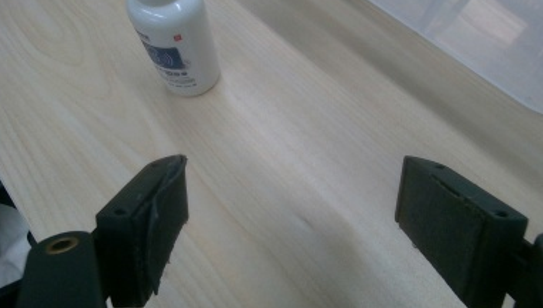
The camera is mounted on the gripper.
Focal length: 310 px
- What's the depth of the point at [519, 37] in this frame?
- 0.174 m
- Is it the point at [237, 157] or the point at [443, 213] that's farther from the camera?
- The point at [237, 157]
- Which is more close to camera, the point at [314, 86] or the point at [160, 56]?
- The point at [160, 56]
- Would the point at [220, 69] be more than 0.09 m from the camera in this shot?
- Yes
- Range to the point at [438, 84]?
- 0.163 m
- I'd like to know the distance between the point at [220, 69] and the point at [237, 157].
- 0.053 m
